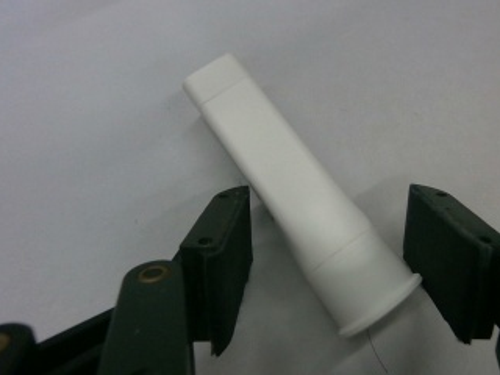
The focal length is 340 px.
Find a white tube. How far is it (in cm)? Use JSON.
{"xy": [361, 278], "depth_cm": 8.1}
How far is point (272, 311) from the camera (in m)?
0.10
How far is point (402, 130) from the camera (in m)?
0.12
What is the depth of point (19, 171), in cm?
11.2
